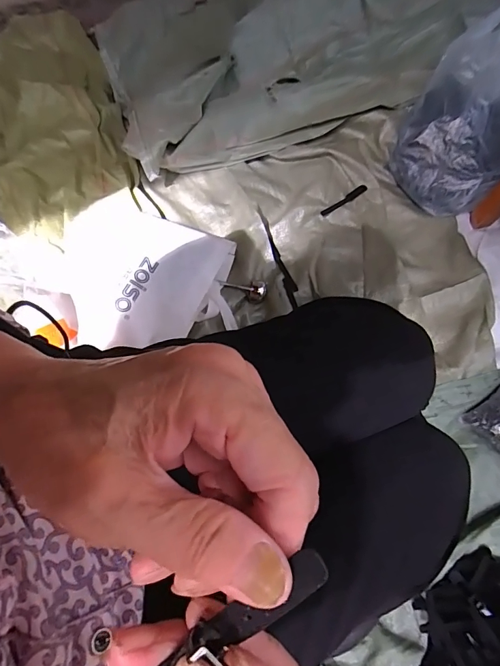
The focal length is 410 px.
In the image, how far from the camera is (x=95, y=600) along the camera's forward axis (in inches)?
9.29

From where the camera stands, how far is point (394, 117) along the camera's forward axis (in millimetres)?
909

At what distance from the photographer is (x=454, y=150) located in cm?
78.9

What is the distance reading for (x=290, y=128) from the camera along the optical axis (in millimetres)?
896

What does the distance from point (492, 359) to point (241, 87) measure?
2.558 ft

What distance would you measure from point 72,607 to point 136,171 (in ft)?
2.769

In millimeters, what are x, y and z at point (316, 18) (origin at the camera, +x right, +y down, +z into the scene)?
(150, -710, 920)

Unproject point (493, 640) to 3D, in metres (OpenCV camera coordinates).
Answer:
(0.343, 0.433, 0.573)

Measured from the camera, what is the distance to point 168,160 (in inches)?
32.92

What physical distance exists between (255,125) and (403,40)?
1.339 ft

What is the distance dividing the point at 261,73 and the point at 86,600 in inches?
41.36

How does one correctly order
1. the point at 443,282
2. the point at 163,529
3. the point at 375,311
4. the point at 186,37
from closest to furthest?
1. the point at 163,529
2. the point at 375,311
3. the point at 443,282
4. the point at 186,37

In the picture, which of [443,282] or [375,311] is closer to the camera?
[375,311]

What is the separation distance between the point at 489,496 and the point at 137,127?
0.911m

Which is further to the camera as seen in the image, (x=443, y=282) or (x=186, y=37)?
(x=186, y=37)

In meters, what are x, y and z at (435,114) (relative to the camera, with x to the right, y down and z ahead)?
(0.364, -0.430, 0.799)

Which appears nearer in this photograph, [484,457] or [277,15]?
[484,457]

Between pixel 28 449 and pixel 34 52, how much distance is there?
1.230 metres

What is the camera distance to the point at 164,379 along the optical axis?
129mm

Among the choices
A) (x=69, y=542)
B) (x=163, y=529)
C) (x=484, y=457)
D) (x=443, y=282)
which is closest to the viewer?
(x=163, y=529)

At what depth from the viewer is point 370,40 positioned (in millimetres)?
941

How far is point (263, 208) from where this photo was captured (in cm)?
84.7

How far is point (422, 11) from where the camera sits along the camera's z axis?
0.907 meters
